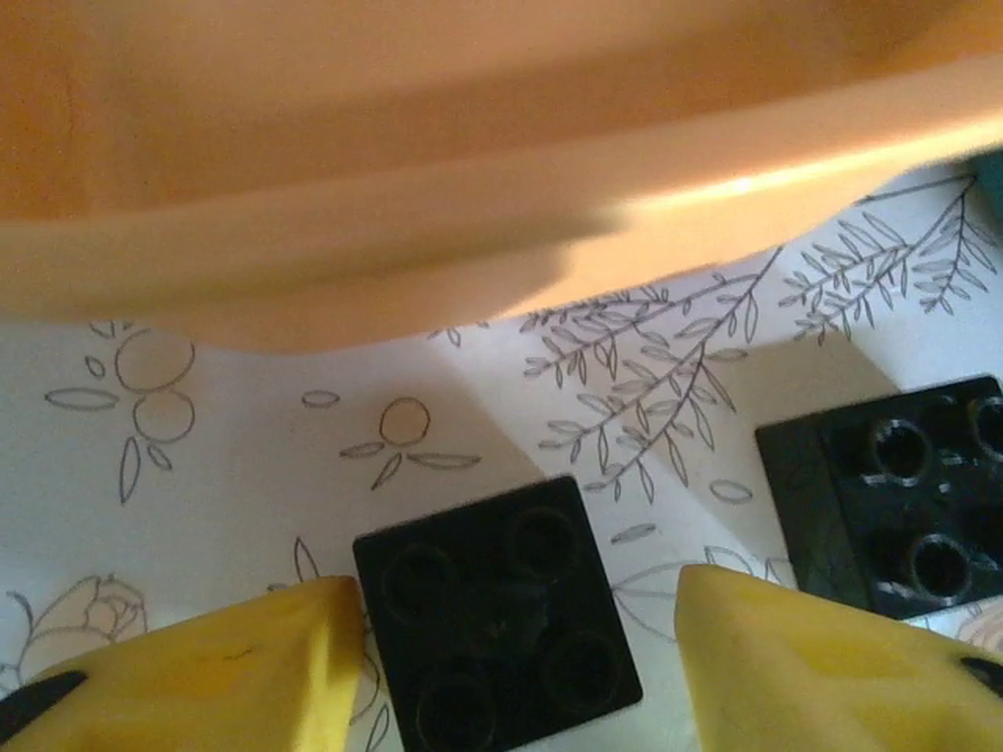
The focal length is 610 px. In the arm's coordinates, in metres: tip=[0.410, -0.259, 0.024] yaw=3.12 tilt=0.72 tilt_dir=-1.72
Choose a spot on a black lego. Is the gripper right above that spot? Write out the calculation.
Black lego: pixel (497, 619)
Going straight down, the gripper lands at: (518, 600)
Gap right in the image ≈ -0.004 m
Gap up in the image ≈ -0.001 m
Image right, in the arm's axes = (cos(yaw), sin(yaw)) = (cos(3.12), sin(3.12)) = (-1.000, 0.022)
Image up, in the arm's axes = (-sin(yaw), cos(yaw)) = (-0.022, -1.000)
Move = gap right × image right + gap up × image up = -0.004 × (-1.000, 0.022) + (-0.001) × (-0.022, -1.000) = (0.004, 0.001) m
New position = tip + move = (0.410, -0.259) + (0.004, 0.001) = (0.414, -0.258) m
Distance to move = √(0.004² + 0.001²) = 0.004 m
Lined up (within 0.02 m)? 0.004 < 0.02, so yes
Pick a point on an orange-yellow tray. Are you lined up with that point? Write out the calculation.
Orange-yellow tray: pixel (472, 173)
Going straight down, the gripper lands at: (518, 600)
Gap right in the image ≈ -0.010 m
Gap up in the image ≈ 0.033 m
Image right, in the arm's axes = (cos(yaw), sin(yaw)) = (cos(3.12), sin(3.12)) = (-1.000, 0.022)
Image up, in the arm's axes = (-sin(yaw), cos(yaw)) = (-0.022, -1.000)
Move = gap right × image right + gap up × image up = -0.010 × (-1.000, 0.022) + 0.033 × (-0.022, -1.000) = (0.009, -0.033) m
New position = tip + move = (0.410, -0.259) + (0.009, -0.033) = (0.419, -0.292) m
Distance to move = √(0.009² + (-0.033)²) = 0.034 m
Lined up (within 0.02 m)? 0.034 ≥ 0.02, so no
